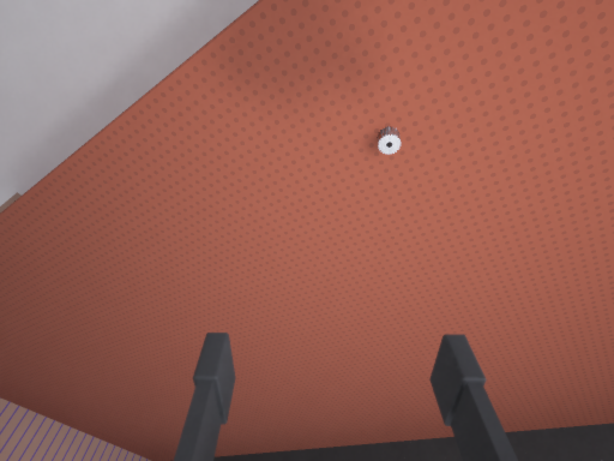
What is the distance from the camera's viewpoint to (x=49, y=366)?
0.966 m

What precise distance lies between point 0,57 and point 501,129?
4.587ft

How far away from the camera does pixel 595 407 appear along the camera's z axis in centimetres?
77.2

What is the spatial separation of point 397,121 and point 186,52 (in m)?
0.848

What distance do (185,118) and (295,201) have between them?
0.559 ft

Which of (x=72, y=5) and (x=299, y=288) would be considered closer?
(x=299, y=288)

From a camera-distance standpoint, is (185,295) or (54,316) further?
(54,316)

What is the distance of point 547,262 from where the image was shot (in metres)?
0.505

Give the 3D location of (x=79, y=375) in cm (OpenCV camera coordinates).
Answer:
(-62.9, 40.0, 98.2)

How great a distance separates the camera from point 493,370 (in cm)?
71.7

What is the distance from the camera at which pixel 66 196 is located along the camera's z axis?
1.726ft

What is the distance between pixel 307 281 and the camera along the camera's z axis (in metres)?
0.595

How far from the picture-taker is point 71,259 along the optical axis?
24.80 inches

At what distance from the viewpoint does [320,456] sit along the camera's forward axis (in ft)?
3.751

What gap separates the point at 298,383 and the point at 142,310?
0.402 metres

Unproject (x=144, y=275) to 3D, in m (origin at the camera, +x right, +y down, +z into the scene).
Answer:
(-0.291, 0.081, 0.636)

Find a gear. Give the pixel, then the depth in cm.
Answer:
(389, 141), 38.7 cm

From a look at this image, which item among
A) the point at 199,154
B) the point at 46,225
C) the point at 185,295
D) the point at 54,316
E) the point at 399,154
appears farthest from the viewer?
the point at 54,316
